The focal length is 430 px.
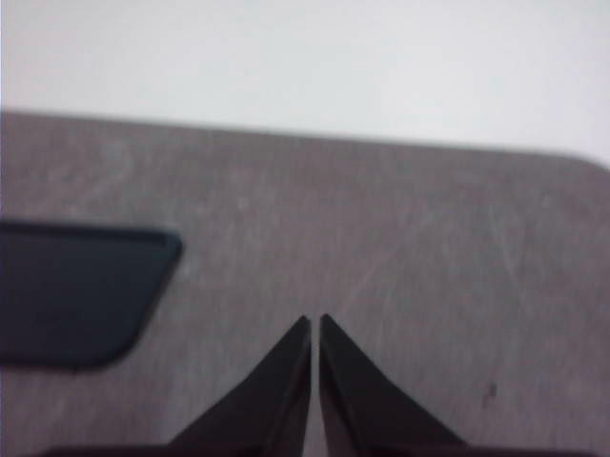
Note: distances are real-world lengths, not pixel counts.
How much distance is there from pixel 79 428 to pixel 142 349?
0.059m

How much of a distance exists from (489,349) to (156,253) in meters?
0.273

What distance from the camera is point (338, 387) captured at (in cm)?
8.4

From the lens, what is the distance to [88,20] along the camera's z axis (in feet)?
2.038

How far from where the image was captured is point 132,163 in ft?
1.746

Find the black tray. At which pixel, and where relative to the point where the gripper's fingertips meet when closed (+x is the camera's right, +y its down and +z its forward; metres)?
(76, 291), offset (-0.174, 0.018, 0.194)

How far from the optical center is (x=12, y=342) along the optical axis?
0.884 feet

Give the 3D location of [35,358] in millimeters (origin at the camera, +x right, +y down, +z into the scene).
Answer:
(-165, 78, 256)

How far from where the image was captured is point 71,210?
0.419m

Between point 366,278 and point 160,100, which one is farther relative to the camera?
point 160,100

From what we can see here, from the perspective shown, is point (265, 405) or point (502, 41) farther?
point (502, 41)

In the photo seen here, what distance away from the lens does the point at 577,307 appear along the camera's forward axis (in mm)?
357

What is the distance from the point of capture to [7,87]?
0.667 meters

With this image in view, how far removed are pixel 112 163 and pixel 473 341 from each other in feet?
1.473

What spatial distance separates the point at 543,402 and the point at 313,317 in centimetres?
15.7

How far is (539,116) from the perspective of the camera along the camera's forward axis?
2.237 feet

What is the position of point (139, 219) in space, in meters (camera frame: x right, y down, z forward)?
(-0.168, -0.008, 0.417)

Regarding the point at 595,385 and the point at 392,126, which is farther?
the point at 392,126
